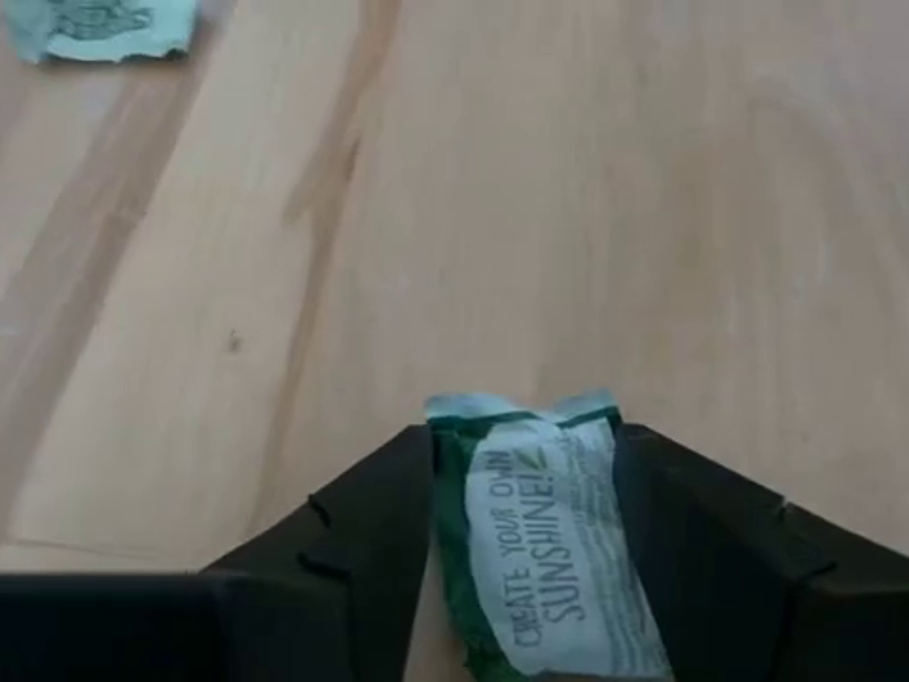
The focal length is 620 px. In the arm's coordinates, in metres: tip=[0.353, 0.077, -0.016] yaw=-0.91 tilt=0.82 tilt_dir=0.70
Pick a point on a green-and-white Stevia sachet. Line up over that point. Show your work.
Green-and-white Stevia sachet: at (540, 540)
Where the gripper would land: (525, 448)
Gap right in the image ≈ 0.001 m
Gap up in the image ≈ -0.016 m
Image right, in the arm's axes = (cos(yaw), sin(yaw)) = (cos(-0.91), sin(-0.91)) = (0.614, -0.790)
Image up, in the arm's axes = (-sin(yaw), cos(yaw)) = (0.790, 0.614)
Move = gap right · image right + gap up · image up = 0.001 · (0.614, -0.790) + (-0.016) · (0.790, 0.614) = (-0.012, -0.011) m
Goal = tip + move = (0.353, 0.077) + (-0.012, -0.011) = (0.341, 0.066) m
Distance to move = √((-0.012)² + (-0.011)²) = 0.016 m
Lined up before the move (within 0.02 m)? 0.016 < 0.02, so yes
